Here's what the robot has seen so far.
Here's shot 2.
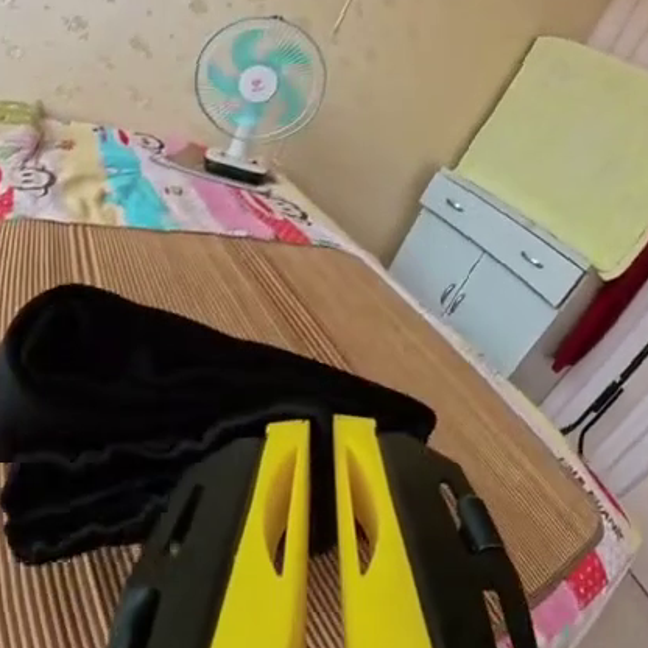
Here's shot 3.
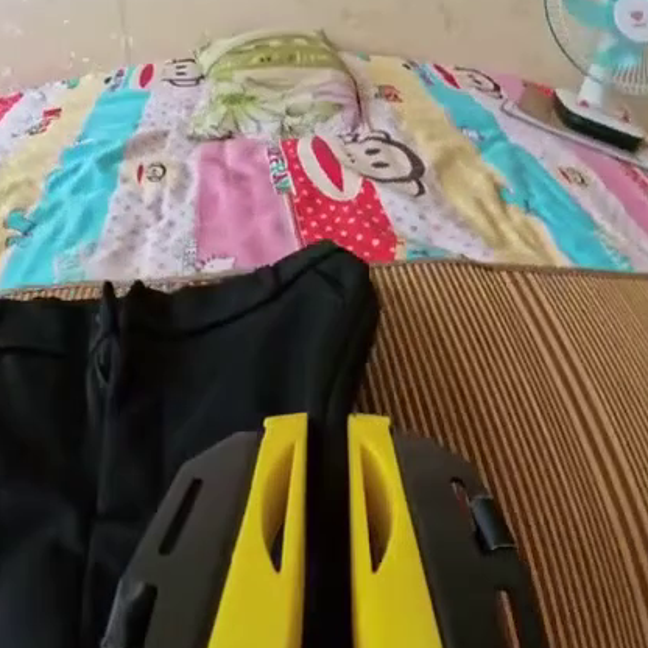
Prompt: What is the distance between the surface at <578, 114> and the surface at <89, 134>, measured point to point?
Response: Approx. 91.4 centimetres

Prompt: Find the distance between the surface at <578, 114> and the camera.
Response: Approx. 80.4 centimetres

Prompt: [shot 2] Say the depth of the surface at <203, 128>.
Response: Approx. 141.3 centimetres

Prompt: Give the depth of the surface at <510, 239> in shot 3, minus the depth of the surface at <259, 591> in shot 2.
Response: 42.5 centimetres

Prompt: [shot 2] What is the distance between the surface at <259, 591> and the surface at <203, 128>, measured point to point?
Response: Approx. 157.5 centimetres

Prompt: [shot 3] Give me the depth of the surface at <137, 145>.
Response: Approx. 59.3 centimetres

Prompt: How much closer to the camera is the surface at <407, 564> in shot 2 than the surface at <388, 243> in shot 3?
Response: 39.0 centimetres

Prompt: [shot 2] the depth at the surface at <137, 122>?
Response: Approx. 130.3 centimetres

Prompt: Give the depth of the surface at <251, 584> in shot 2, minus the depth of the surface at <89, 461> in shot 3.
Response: -17.5 centimetres

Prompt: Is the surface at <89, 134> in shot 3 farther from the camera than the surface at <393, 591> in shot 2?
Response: Yes

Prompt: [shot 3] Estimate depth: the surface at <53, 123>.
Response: Approx. 67.0 centimetres

